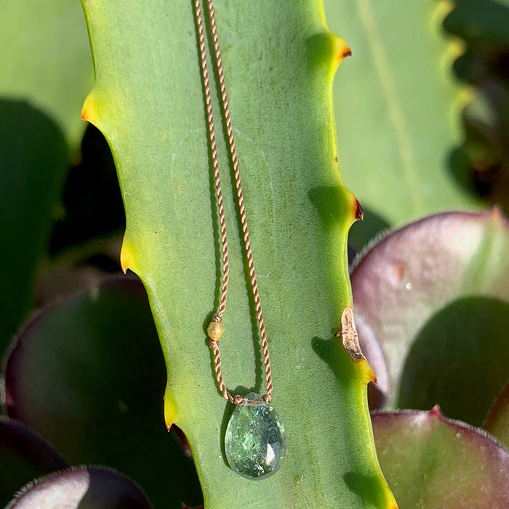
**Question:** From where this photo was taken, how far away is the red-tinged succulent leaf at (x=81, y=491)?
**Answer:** 13.3 cm

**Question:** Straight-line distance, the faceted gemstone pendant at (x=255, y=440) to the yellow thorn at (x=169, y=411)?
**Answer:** 1.4 cm

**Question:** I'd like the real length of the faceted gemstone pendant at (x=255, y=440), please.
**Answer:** 1.3 cm

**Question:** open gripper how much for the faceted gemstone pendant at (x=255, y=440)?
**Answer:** 0.9 cm

